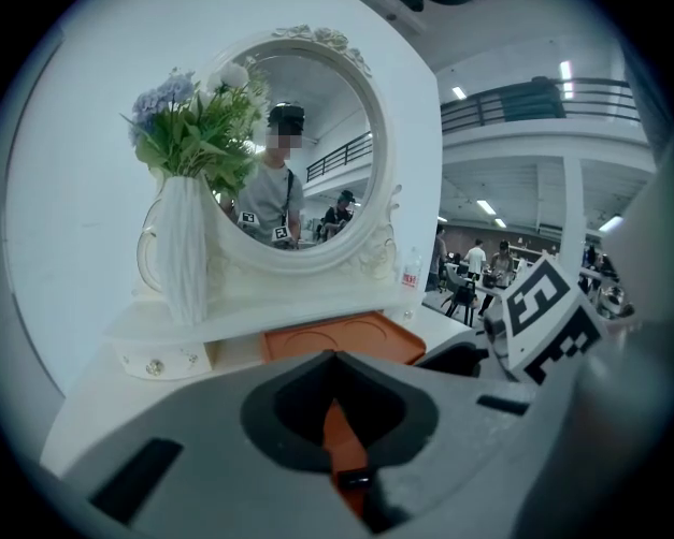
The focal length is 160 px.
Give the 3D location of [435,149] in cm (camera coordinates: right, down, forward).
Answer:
(45.4, -55.1, 57.6)

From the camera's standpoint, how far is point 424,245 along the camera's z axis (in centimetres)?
64.8

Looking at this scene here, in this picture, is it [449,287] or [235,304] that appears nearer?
[235,304]

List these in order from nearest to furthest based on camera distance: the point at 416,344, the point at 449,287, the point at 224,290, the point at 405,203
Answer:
the point at 416,344 < the point at 224,290 < the point at 405,203 < the point at 449,287

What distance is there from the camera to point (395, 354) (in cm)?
22.9

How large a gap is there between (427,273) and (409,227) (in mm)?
338

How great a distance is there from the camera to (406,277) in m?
0.545

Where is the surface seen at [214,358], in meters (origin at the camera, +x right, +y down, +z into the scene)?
(-0.220, 0.160, 0.228)

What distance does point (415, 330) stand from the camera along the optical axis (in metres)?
0.427

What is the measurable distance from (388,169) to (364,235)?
214 millimetres

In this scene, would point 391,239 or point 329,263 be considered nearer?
point 329,263

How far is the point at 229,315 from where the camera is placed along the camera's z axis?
0.243 meters

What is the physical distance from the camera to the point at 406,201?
498 mm

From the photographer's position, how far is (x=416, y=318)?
0.493 metres

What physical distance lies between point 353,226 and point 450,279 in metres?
1.867

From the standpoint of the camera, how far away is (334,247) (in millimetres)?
399

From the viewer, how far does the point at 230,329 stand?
0.692 feet

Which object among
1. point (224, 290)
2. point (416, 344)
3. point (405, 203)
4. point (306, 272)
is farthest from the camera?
point (405, 203)

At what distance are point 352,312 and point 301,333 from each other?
0.116 metres

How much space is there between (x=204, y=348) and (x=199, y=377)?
0.194 ft

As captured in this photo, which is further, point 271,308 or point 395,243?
point 395,243

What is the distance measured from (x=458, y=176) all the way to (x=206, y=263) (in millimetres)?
3913

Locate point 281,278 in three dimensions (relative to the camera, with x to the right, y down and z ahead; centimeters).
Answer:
(-12.2, 2.0, 34.3)
